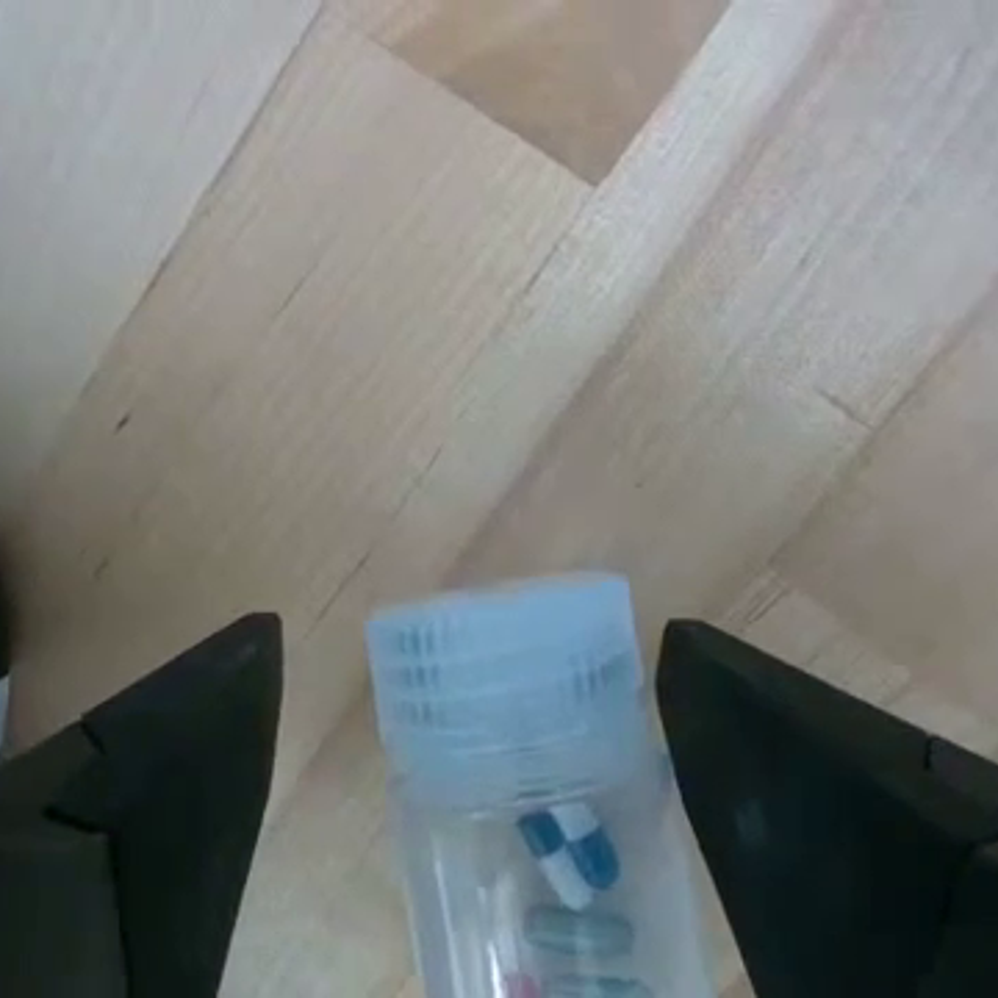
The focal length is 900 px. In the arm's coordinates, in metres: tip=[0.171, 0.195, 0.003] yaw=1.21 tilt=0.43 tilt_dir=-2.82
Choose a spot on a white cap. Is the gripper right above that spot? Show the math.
White cap: at (505, 663)
Where the gripper would land: (476, 663)
Offset right in the picture ≈ 0.004 m
Offset up in the picture ≈ 0.000 m
Picture right, in the arm's axes = (cos(yaw), sin(yaw)) = (cos(1.21), sin(1.21)) = (0.353, 0.936)
Picture up, in the arm's axes = (-sin(yaw), cos(yaw)) = (-0.936, 0.353)
Move = offset right × picture right + offset up × picture up = 0.004 × (0.353, 0.936) + 0.000 × (-0.936, 0.353) = (0.001, 0.004) m
New position = tip + move = (0.171, 0.195) + (0.001, 0.004) = (0.172, 0.199) m
Distance to move = √(0.001² + 0.004²) = 0.004 m
Lined up (within 0.02 m)? 0.004 < 0.02, so yes
